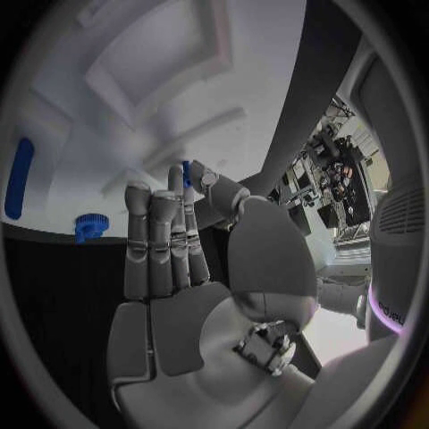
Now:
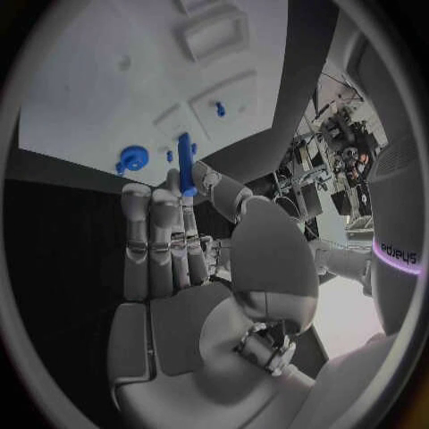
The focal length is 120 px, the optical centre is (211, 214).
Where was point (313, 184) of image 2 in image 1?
[300, 205]
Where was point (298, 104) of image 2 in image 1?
[295, 144]
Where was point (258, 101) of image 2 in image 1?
[247, 149]
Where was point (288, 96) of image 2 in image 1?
[285, 137]
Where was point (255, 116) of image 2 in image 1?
[241, 165]
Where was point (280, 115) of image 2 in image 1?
[272, 158]
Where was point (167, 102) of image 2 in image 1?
[114, 169]
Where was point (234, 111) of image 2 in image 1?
[213, 165]
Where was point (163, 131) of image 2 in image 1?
[120, 198]
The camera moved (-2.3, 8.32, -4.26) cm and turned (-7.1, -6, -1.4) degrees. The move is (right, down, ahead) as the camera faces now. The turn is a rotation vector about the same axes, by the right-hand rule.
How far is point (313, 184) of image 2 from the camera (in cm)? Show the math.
Same point in image 1: (300, 205)
Lens distortion: too large to triangulate
Depth ≈ 106.0 cm
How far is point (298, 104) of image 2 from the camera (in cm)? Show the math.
Same point in image 1: (295, 144)
Lens distortion: too large to triangulate
Depth ≈ 19.3 cm
